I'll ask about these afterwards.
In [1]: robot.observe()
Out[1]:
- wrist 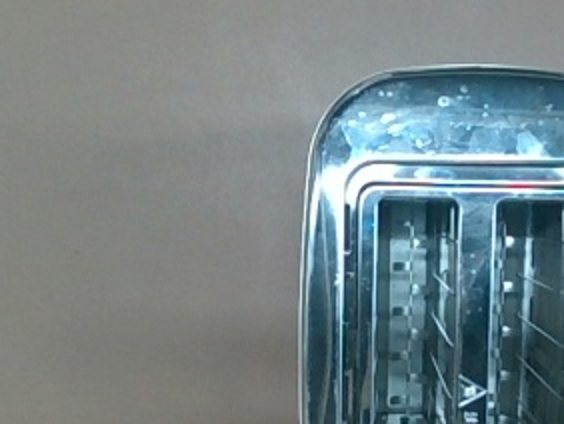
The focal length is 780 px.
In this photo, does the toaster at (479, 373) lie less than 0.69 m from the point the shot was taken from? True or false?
true
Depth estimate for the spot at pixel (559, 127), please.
0.329 m
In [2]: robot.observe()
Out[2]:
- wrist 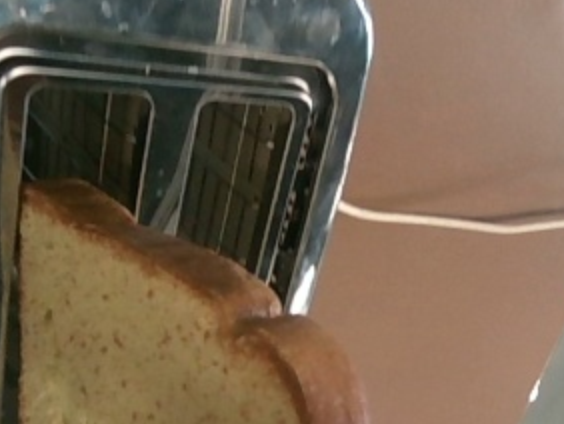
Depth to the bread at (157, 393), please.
0.189 m
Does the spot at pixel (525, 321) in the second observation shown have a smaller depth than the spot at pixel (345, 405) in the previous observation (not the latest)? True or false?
false
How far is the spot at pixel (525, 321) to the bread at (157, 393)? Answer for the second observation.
0.652 m
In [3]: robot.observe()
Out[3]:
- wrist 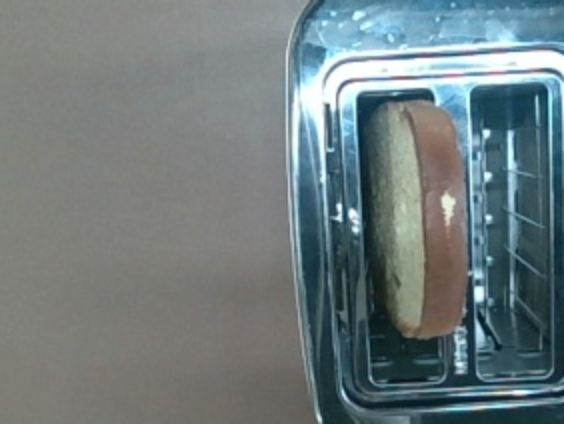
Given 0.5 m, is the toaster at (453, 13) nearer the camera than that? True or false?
true
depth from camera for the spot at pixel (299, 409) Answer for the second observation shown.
0.149 m
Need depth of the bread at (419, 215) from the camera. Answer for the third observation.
0.316 m
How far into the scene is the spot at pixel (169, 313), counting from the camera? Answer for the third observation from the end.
0.540 m
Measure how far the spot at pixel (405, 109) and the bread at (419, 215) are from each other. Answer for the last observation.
0.049 m
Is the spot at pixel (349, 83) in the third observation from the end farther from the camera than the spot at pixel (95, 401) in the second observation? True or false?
true
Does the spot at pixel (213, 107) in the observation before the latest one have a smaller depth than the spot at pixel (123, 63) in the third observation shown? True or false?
true
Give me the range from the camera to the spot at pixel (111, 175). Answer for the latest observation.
0.563 m
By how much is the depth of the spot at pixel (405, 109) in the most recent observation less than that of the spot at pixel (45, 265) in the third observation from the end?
0.216 m
